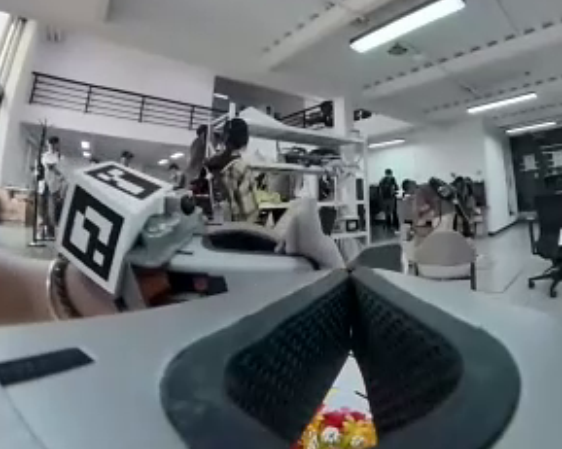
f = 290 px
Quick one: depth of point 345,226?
3.921 m
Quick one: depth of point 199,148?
3.468 m
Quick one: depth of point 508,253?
3.719 m
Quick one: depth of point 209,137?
3.345 m
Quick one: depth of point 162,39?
3.004 m
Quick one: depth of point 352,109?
4.310 m
